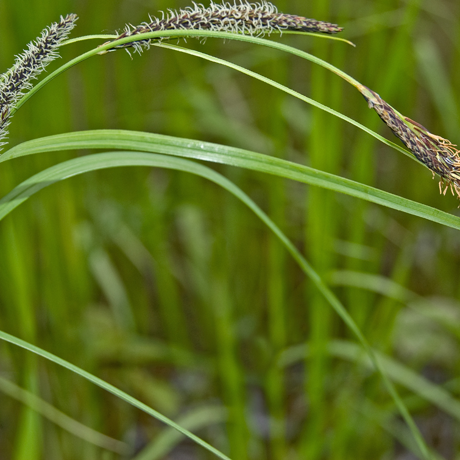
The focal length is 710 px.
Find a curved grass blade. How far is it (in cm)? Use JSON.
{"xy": [261, 166], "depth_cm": 8.6}
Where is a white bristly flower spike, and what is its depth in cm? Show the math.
Pixel: (225, 22)
Edge pixels: (118, 33), (337, 26)
Apparent span = sqrt((337 - 118)**2 + (33 - 26)**2) = 219 px
Actual span ~ 2.4 cm
Distance = focal length * actual span / apparent span = 710 * 2.4 / 219 = 7.8 cm
